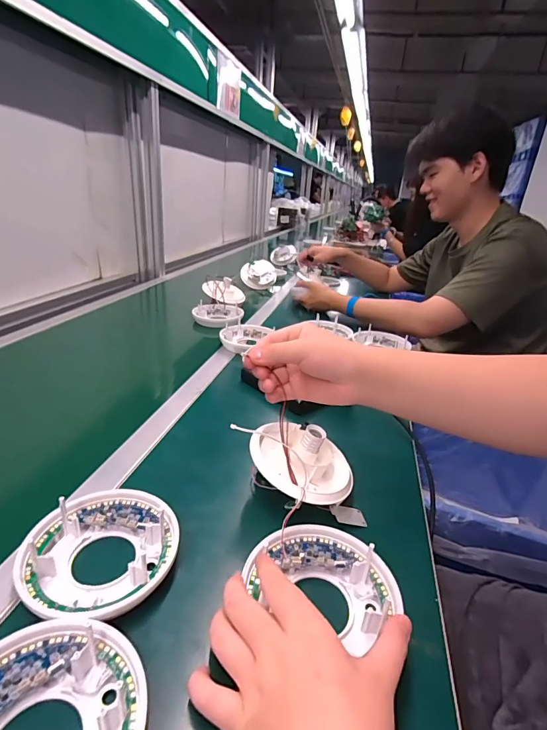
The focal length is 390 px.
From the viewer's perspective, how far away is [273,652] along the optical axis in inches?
10.04

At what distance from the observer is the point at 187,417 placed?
592mm

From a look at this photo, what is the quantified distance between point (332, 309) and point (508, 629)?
2.579ft

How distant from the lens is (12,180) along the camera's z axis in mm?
1049

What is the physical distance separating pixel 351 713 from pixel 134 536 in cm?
24.3

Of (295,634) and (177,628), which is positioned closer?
(295,634)

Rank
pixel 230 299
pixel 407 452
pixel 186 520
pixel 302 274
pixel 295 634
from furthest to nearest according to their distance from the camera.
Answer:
pixel 302 274, pixel 230 299, pixel 407 452, pixel 186 520, pixel 295 634

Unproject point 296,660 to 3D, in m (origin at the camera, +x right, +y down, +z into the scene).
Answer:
(0.014, 0.187, 0.246)

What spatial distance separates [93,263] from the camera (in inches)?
49.95

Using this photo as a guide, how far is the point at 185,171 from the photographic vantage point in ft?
5.686

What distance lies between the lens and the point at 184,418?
1.932 feet

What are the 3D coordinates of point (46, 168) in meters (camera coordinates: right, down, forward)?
(-0.633, -0.547, 1.084)

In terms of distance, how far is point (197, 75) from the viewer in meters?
2.076

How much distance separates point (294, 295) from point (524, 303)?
58.5 centimetres

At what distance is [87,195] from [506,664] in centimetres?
142.6

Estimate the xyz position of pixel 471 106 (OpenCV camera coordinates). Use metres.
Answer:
(0.450, -0.587, 0.886)

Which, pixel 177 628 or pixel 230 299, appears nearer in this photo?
pixel 177 628

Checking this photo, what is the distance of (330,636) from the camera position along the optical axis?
10.20 inches

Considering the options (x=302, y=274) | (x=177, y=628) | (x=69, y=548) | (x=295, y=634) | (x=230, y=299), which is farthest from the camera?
(x=302, y=274)

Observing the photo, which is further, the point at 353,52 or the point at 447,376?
the point at 353,52

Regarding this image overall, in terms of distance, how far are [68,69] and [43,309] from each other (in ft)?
2.191

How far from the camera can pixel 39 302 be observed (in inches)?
42.11

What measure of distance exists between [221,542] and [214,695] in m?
0.150
